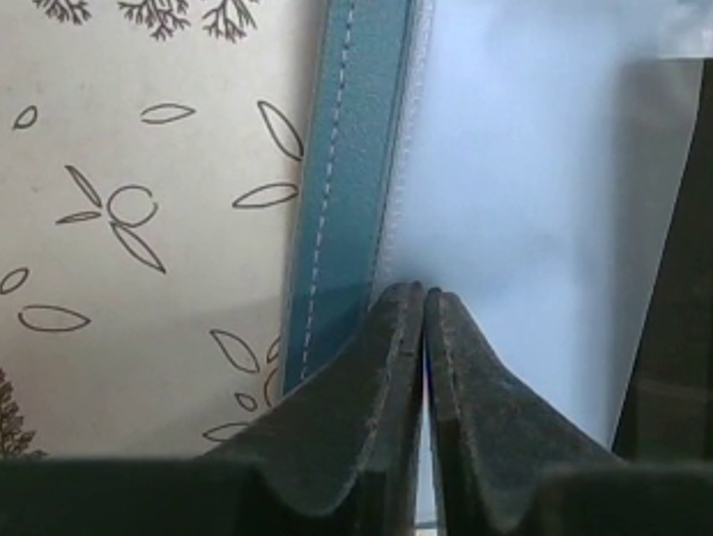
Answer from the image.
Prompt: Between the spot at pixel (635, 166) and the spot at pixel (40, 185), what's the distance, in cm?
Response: Roughly 9.7 cm.

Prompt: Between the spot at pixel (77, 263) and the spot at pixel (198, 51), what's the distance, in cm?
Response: Roughly 3.7 cm.

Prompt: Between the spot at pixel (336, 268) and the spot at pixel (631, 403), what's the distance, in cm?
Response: Roughly 6.5 cm.

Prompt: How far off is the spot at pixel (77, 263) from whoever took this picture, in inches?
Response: Maybe 5.5 in.

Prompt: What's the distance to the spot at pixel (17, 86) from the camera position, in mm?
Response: Roughly 130 mm from the viewpoint.

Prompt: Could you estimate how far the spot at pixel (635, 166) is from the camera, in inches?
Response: 6.0 in or so.

